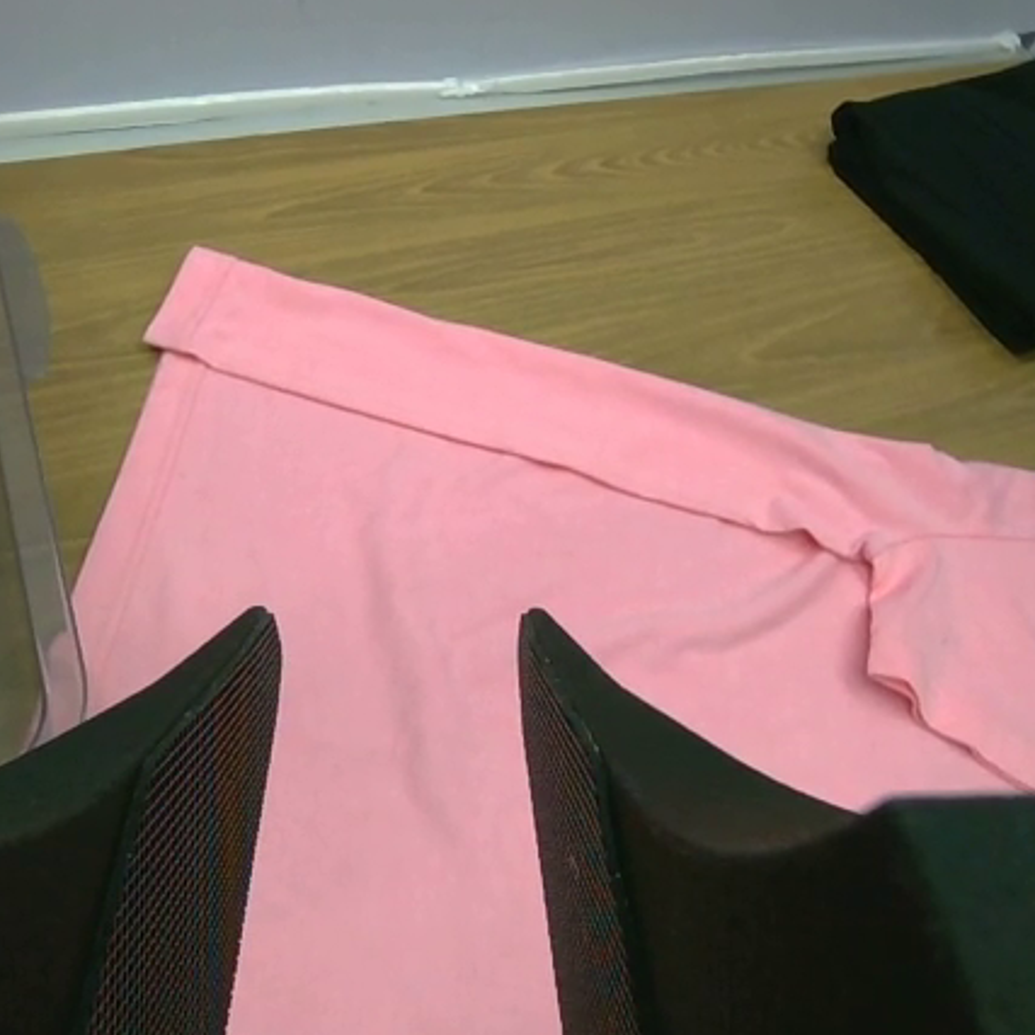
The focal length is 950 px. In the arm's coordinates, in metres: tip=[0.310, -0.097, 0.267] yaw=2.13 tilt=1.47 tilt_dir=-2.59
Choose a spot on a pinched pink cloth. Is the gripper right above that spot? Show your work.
Pinched pink cloth: at (881, 619)
Where the gripper would land: (320, 920)
Offset right in the picture ~ 0.271 m
Offset up in the picture ~ 0.147 m
Picture right, in the arm's axes = (cos(yaw), sin(yaw)) = (cos(2.13), sin(2.13)) = (-0.531, 0.848)
Picture up, in the arm's axes = (-sin(yaw), cos(yaw)) = (-0.848, -0.531)
Move = offset right * picture right + offset up * picture up = 0.271 * (-0.531, 0.848) + 0.147 * (-0.848, -0.531) = (-0.269, 0.152) m
Target = tip + move = (0.310, -0.097) + (-0.269, 0.152) = (0.041, 0.055) m
Length of the move = sqrt((-0.269)**2 + 0.152**2) = 0.309 m
Lined up (within 0.02 m)? 0.309 >= 0.02, so no
